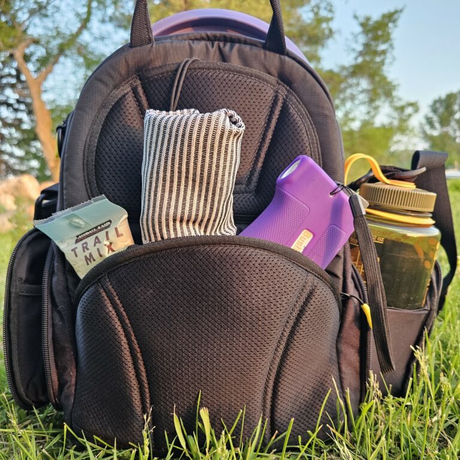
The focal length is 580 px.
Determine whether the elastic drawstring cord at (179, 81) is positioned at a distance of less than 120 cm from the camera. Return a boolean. True
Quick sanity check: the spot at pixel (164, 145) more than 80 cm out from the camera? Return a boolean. False
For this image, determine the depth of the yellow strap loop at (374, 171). Around 61.6 cm.
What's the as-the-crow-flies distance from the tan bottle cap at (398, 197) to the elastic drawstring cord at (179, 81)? Somewhere around 25.3 cm.
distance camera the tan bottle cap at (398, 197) Close to 60.3 cm.
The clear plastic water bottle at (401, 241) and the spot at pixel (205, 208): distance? Estimated: 21.4 cm.
